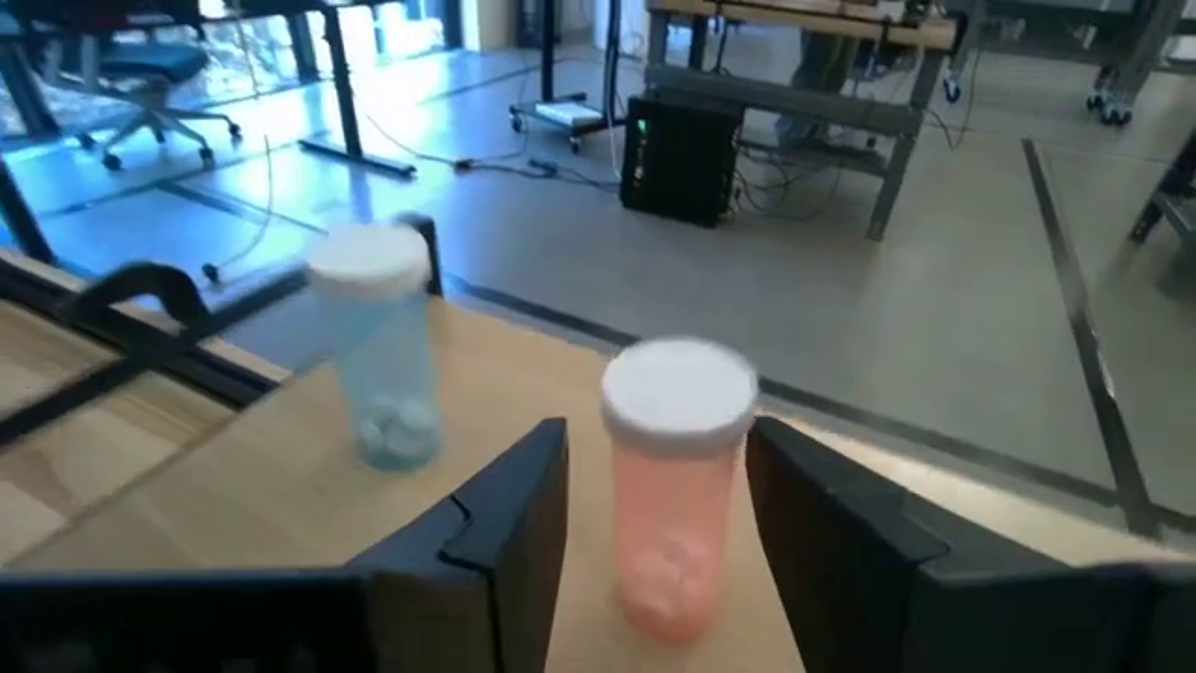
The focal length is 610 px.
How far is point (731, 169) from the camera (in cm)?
258.9
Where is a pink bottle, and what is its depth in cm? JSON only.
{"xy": [677, 475], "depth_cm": 10.0}
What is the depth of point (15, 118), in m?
2.73
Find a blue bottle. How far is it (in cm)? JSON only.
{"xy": [380, 356], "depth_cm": 14.6}
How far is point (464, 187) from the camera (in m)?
2.85
